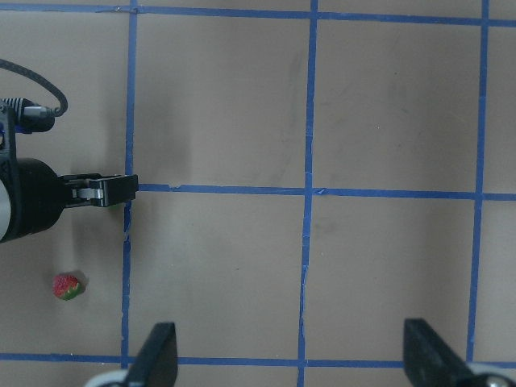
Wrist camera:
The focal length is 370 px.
After going 200 mm forward, am I still short of the strawberry?
yep
Q: lateral offset of the strawberry from the end effector's fingertips. I need it in millimeters. No need to be exact.
left: 264 mm
